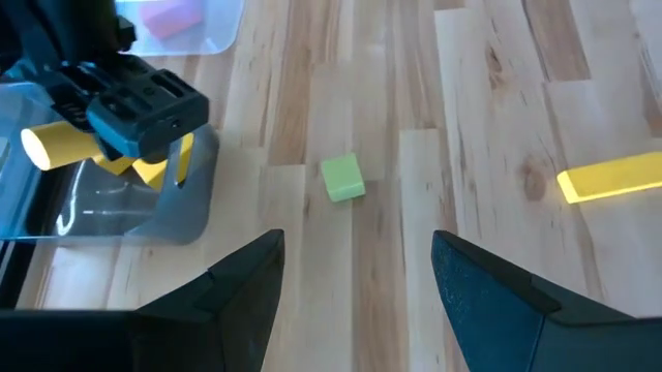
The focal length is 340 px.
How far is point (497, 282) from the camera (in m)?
0.074
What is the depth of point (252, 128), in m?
0.345
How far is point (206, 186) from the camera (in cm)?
31.4
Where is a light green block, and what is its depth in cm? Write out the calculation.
Location: (341, 172)
Edge pixels: (337, 158), (349, 199)
Size in pixels = sqrt((349 - 337)^2 + (199 - 158)^2) = 43 px
True size: about 3.7 cm
Distance from the camera = focal length * true size / size in pixels = 340 * 3.7 / 43 = 29.3 cm
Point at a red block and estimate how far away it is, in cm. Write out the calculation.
Location: (167, 17)
Edge pixels: (142, 21), (203, 15)
Size in pixels = sqrt((203 - 142)^2 + (21 - 15)^2) = 61 px
True size: about 6.7 cm
Distance from the camera = focal length * true size / size in pixels = 340 * 6.7 / 61 = 37.3 cm
